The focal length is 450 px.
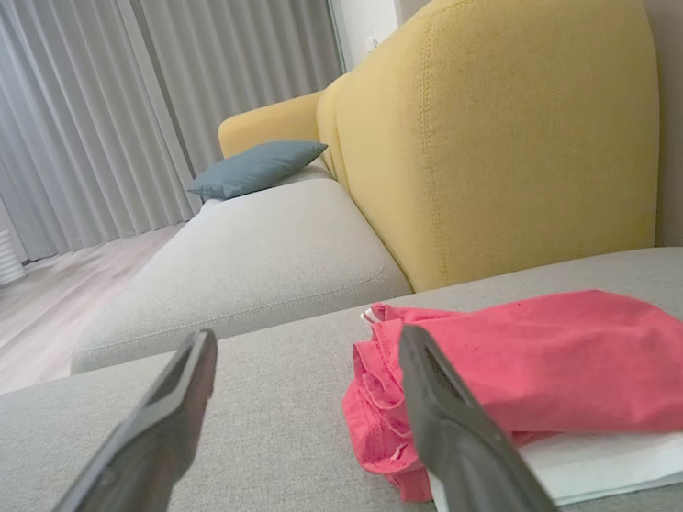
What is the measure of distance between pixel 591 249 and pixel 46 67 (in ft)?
13.272

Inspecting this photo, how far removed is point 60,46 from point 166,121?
0.924 m

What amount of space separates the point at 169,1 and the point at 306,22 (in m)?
1.020

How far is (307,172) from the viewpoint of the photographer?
78.21 inches

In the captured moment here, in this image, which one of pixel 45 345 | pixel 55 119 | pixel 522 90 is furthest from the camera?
pixel 55 119

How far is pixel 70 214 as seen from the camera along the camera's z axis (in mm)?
3708

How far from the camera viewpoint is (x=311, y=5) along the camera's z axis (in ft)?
11.608

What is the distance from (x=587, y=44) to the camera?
21.44 inches

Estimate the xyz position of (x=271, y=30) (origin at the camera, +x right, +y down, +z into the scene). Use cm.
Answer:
(-53.8, -169.2, 355.9)

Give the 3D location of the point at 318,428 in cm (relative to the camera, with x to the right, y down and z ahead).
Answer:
(-1.5, 11.4, 28.8)

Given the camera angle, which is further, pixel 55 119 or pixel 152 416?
pixel 55 119

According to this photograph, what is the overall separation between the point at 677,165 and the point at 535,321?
17.64 inches

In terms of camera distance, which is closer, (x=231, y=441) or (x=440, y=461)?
(x=440, y=461)

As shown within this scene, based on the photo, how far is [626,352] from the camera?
0.852 feet

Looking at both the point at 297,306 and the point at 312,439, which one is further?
the point at 297,306

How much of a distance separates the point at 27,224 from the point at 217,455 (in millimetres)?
4303

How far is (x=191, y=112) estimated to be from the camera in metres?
3.643

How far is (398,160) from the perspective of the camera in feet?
2.099

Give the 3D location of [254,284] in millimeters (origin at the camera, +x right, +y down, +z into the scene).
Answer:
(-136, 45, 698)

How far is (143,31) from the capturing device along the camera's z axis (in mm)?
3449

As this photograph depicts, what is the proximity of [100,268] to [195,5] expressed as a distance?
208.7cm

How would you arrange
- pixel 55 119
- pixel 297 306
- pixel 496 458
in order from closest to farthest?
pixel 496 458
pixel 297 306
pixel 55 119

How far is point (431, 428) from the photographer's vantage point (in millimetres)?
81
